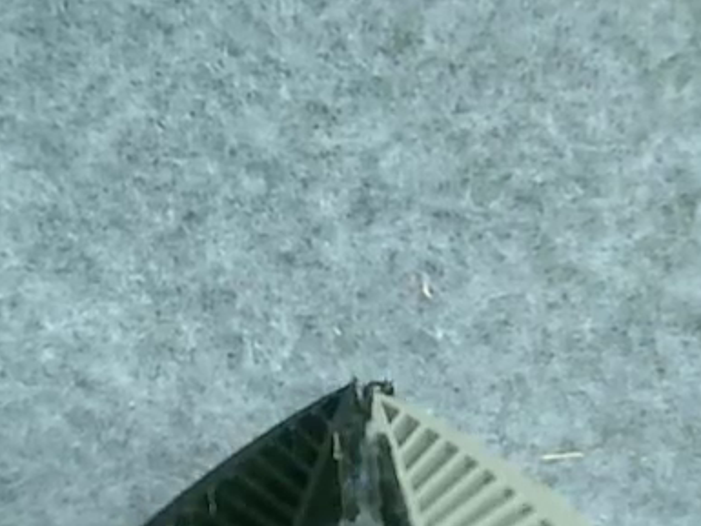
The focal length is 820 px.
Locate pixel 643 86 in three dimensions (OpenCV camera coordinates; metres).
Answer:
(0.042, -0.025, 0.116)

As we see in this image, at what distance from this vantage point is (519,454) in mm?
125

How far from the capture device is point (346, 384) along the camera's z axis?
0.412 feet

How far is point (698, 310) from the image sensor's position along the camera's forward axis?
0.394ft

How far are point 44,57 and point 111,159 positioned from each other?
0.059 feet

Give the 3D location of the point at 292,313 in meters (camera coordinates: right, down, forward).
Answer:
(-0.009, 0.008, 0.126)

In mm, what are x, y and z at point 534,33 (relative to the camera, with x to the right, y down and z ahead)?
(26, -33, 118)

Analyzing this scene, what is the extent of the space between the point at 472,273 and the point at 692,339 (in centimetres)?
3.5

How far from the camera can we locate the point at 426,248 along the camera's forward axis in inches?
4.84

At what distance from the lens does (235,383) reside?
0.129 meters

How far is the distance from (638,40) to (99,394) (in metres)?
0.097

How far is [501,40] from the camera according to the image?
119 mm

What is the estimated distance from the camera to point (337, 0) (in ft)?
0.398

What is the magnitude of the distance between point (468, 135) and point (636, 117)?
0.024 m

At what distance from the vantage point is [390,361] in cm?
12.5

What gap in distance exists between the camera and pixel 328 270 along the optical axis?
0.125 meters
